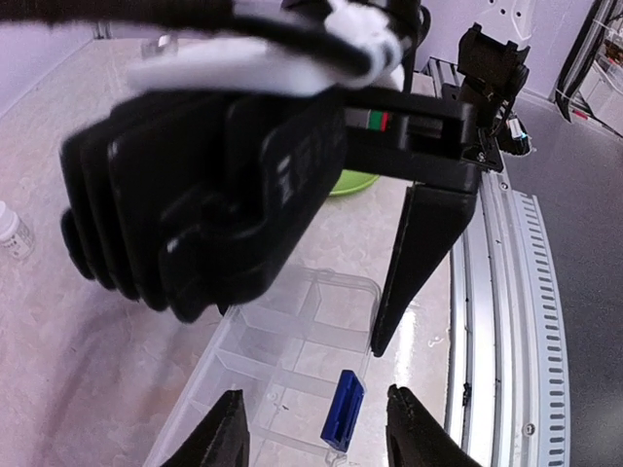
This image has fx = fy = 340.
distance from camera to the metal rail @ <506, 292> (metres) ... 0.290
farther item, point <202, 328> vs the blue latch @ <343, 409> ... point <202, 328>
lens-to-point <508, 184> distance (metres) ... 0.378
more distant of point <230, 413> / point <260, 400> ... point <260, 400>
Euclidean the blue latch @ <343, 409>–point <260, 400> (metres) ... 0.142
d(point <508, 184>, the metal rail @ <506, 292>) (metres) ... 0.158
